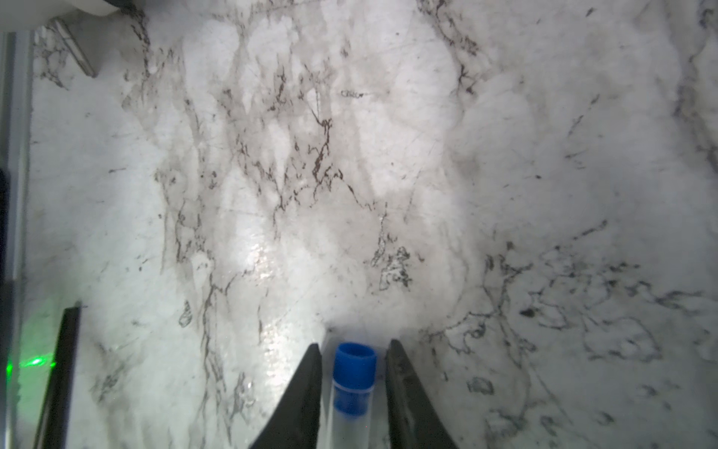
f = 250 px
the lid_width	1.4 cm
distance camera to the lid	8.7 cm
